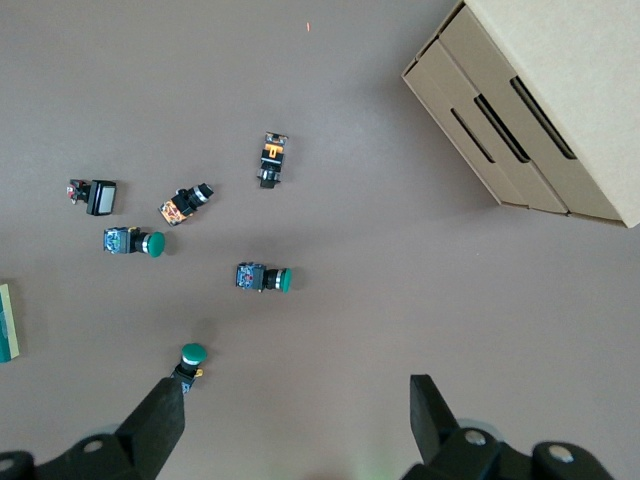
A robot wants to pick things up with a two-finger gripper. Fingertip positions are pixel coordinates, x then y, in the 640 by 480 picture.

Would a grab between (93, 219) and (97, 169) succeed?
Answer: Yes

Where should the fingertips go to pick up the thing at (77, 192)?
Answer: [[89, 173], [98, 221]]

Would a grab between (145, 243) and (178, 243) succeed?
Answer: No

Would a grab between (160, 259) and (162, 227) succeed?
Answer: Yes

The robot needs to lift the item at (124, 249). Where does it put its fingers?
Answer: [[139, 261], [143, 217]]

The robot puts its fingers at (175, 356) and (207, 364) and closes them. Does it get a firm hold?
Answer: Yes

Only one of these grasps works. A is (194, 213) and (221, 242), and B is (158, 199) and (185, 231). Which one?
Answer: B

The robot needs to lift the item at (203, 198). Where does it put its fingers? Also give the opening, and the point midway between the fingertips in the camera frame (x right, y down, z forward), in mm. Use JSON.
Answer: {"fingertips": [[174, 186], [201, 217]], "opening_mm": 59, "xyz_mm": [-199, -59, 571]}

